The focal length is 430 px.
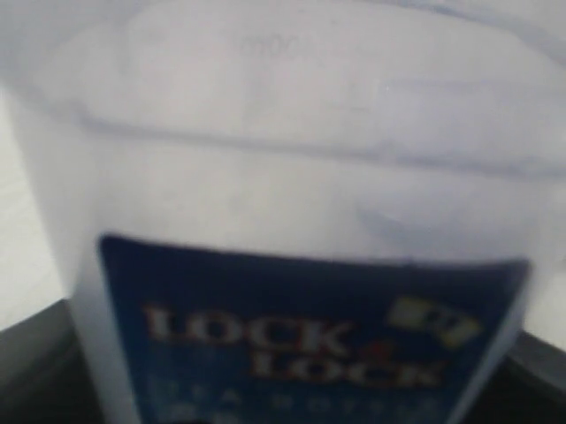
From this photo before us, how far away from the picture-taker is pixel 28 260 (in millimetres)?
208

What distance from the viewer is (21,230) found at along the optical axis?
0.225 metres

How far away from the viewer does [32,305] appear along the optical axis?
185 millimetres

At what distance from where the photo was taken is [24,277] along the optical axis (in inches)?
7.80

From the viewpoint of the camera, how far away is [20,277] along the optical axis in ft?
0.650

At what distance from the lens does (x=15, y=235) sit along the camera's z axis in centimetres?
22.2
